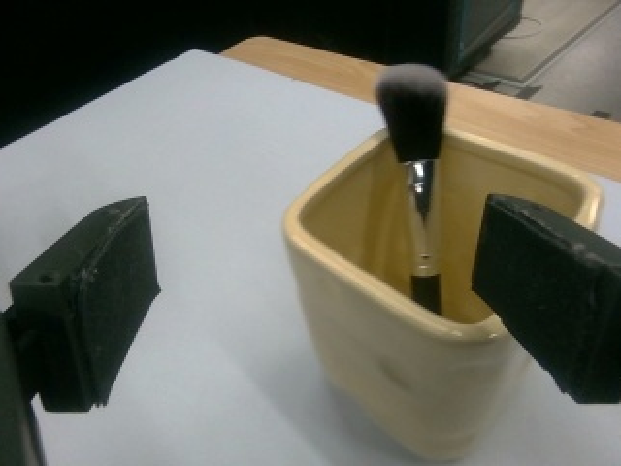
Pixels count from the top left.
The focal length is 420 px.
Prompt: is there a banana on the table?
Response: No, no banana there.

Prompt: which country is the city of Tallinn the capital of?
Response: Tallinn is the capital of Estonia.

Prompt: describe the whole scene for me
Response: A cream-colored, squarish cup sits on a pale tabletop with a dark-bristled makeup brush standing in it, bristles up. Two black gripper fingers reach in from the left and right, with the right one overlapping the cup. Behind it are a wooden table edge, a dark area and a bit of floor.

Prompt: Could you check which is nearer to the camera, the makeup brush at (414, 146) or the cream ceramic cup at (416, 387)?
Response: cream ceramic cup

Prompt: Less than 30 cm between the lens and the surface at (340, 280)? True or false?
Response: true

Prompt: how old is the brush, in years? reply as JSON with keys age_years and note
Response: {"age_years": null, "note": "can't tell the brush's age from a photo"}

